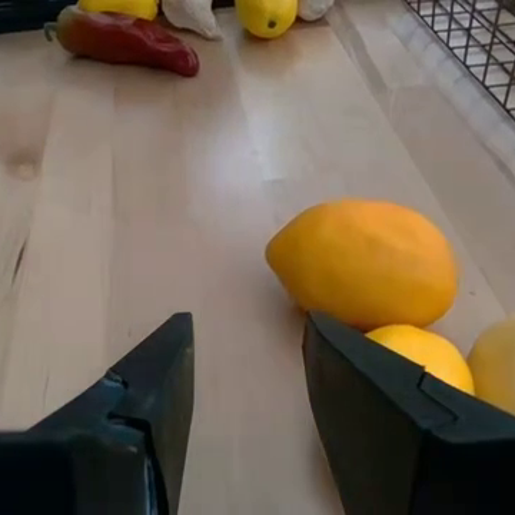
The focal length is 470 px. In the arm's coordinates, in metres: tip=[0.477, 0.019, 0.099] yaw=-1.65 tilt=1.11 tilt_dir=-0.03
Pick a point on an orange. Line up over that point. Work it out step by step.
Orange: at (412, 342)
Going straight down, the gripper lands at: (247, 471)
Offset right in the image ≈ 0.060 m
Offset up in the image ≈ 0.029 m
Image right, in the arm's axes = (cos(yaw), sin(yaw)) = (cos(-1.65), sin(-1.65)) = (-0.079, -0.997)
Image up, in the arm's axes = (-sin(yaw), cos(yaw)) = (0.997, -0.079)
Move = offset right × image right + offset up × image up = 0.060 × (-0.079, -0.997) + 0.029 × (0.997, -0.079) = (0.024, -0.062) m
Target = tip + move = (0.477, 0.019) + (0.024, -0.062) = (0.501, -0.043) m
Length of the move = √(0.024² + (-0.062)²) = 0.066 m
Lined up before the move (within 0.02 m)? 0.066 ≥ 0.02, so no
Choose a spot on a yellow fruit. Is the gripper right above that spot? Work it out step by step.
Yellow fruit: at (359, 256)
Going straight down, the gripper lands at: (247, 471)
Offset right in the image ≈ 0.048 m
Offset up in the image ≈ 0.065 m
Image right, in the arm's axes = (cos(yaw), sin(yaw)) = (cos(-1.65), sin(-1.65)) = (-0.079, -0.997)
Image up, in the arm's axes = (-sin(yaw), cos(yaw)) = (0.997, -0.079)
Move = offset right × image right + offset up × image up = 0.048 × (-0.079, -0.997) + 0.065 × (0.997, -0.079) = (0.061, -0.053) m
Target = tip + move = (0.477, 0.019) + (0.061, -0.053) = (0.538, -0.034) m
Length of the move = √(0.061² + (-0.053)²) = 0.081 m
Lined up (within 0.02 m)? 0.081 ≥ 0.02, so no
